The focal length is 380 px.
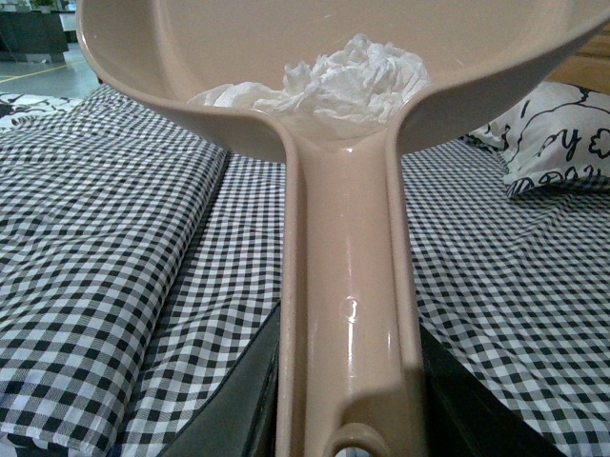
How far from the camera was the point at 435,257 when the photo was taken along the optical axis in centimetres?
62.0

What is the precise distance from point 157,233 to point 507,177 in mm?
736

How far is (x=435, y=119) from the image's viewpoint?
0.099 metres

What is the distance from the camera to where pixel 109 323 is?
0.374m

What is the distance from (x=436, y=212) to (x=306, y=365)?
745mm

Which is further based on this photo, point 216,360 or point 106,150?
point 106,150

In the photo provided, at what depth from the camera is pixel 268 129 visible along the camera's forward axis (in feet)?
0.315

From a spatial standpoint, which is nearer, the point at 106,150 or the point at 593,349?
the point at 593,349

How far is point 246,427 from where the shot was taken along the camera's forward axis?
61mm

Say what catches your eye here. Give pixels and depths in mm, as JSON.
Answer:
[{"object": "checked bed sheet", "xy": [115, 247], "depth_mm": 473}, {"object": "trash", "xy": [348, 81], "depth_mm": 144}, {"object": "pink-beige dustpan", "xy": [348, 287], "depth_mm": 85}]

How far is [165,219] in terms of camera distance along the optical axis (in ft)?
1.860

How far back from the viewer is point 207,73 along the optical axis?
0.191 meters

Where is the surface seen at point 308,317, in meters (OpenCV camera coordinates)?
(0.001, 0.018, 0.083)

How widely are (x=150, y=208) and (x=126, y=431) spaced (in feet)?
1.085

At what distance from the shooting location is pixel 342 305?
0.083 m

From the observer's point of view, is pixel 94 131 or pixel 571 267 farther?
pixel 94 131

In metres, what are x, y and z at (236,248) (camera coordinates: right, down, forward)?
(-0.112, 0.024, 0.633)

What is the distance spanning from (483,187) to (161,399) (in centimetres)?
80.0
